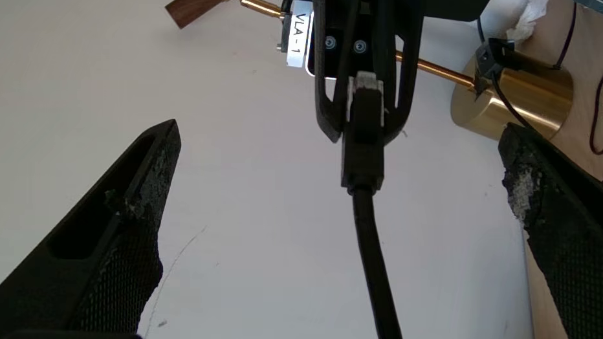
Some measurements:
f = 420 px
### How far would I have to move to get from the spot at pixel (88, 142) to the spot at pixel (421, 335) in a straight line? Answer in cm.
41.6 centimetres.

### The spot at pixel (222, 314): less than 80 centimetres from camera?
Yep.

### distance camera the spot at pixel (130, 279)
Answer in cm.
7.5 centimetres.

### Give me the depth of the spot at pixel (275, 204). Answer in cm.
48.6 centimetres.

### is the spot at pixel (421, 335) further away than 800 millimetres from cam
Nope.

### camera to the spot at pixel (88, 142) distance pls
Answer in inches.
18.2 inches.

